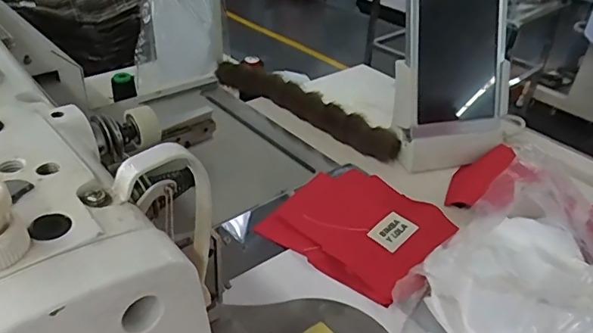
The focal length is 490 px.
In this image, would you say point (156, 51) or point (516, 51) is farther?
point (516, 51)

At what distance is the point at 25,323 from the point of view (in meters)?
0.132

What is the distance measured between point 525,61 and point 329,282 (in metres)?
2.208

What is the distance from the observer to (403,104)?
26.06 inches

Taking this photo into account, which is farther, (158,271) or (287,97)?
(287,97)

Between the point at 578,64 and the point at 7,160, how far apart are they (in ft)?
8.837

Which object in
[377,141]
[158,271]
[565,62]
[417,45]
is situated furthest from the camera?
[565,62]

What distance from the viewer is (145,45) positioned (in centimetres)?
94.7

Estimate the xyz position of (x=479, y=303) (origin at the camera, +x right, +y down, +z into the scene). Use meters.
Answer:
(0.162, 0.121, 0.438)

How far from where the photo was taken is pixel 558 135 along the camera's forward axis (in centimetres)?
241.6

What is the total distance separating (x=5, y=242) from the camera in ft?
0.464

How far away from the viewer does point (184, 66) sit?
0.988 m

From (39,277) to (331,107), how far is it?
24.54 inches

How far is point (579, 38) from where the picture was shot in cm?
223.3

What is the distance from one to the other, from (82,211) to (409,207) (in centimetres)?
45.2

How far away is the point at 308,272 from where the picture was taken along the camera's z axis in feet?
1.607

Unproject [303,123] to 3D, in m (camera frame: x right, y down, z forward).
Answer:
(0.011, -0.065, 0.749)

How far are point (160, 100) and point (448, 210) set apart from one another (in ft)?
1.523

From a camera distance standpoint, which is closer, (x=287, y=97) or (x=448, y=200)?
(x=448, y=200)

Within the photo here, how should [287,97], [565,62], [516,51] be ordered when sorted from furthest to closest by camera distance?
[565,62] → [516,51] → [287,97]

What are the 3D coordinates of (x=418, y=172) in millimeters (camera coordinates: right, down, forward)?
(165, 8, 669)

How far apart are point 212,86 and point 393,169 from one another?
34.4 centimetres

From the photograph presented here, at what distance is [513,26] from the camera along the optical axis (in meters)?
1.958
